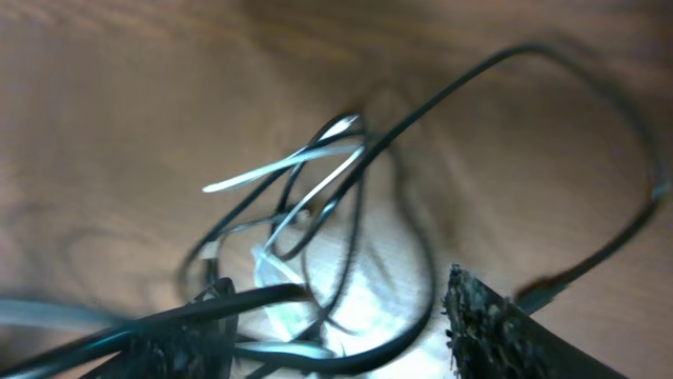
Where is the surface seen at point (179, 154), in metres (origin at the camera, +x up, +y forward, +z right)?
(0.029, 0.289, -0.131)

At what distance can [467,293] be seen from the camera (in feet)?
0.277

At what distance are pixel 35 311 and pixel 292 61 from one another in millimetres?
362

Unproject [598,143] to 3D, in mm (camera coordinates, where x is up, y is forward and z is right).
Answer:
(25, 189, 149)

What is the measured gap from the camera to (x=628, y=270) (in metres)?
0.182

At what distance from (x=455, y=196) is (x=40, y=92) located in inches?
16.67

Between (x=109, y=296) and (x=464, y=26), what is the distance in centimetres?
36.5

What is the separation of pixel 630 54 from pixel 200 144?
293 millimetres

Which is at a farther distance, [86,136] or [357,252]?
[86,136]

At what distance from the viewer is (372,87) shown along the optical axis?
0.769 ft

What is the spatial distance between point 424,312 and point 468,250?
4.9 centimetres

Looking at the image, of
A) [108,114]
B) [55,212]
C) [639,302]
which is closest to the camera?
[639,302]

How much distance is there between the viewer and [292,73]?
256 mm

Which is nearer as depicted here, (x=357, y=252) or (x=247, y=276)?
(x=357, y=252)

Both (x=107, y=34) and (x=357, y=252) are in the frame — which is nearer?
(x=357, y=252)

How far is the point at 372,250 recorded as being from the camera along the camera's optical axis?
0.755 ft

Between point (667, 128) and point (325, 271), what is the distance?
212mm

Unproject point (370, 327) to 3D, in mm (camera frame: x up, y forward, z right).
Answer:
(-94, 229, 25)

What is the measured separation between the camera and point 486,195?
0.208 m

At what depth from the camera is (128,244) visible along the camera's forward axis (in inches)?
12.01

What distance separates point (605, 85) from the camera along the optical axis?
0.189m

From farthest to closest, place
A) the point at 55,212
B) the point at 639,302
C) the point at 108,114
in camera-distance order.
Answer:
the point at 55,212, the point at 108,114, the point at 639,302

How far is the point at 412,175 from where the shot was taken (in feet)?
0.732
